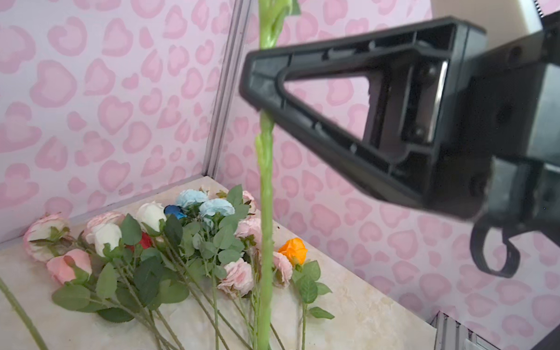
I want to know how far the surface at x=117, y=249 is from the camera.
=> 52.1 centimeters
Please determine whether the surface at x=489, y=177 is closer to the camera than the surface at x=252, y=206.
=> yes
How do the surface at x=7, y=181 and the surface at x=274, y=51 compare, which is closer to the camera?
=> the surface at x=274, y=51
Which one is deeper in the image, the surface at x=28, y=20 or the surface at x=220, y=99?
=> the surface at x=220, y=99
Estimate how far the surface at x=28, y=20 lies from the surface at x=489, y=177 in the physical scene.
=> 60.9 centimeters
